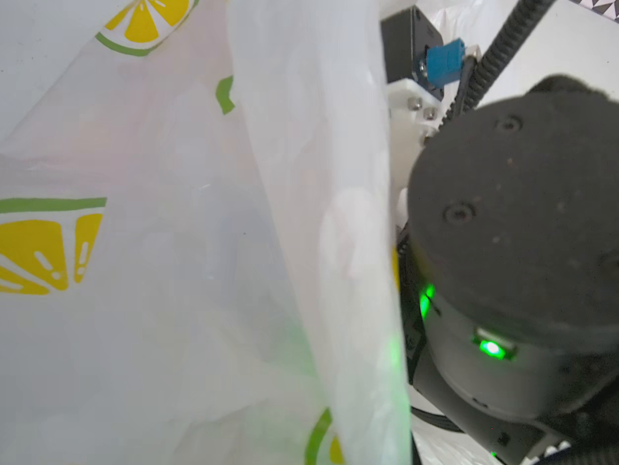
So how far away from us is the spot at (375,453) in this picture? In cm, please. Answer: roughly 7.1cm
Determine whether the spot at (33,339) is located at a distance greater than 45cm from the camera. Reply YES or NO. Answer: NO
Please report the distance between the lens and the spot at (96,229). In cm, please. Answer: roughly 24.3cm
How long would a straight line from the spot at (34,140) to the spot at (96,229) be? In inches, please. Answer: roughly 2.7in
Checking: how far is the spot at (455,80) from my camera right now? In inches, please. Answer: roughly 5.2in
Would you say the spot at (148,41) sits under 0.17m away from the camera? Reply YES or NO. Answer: NO
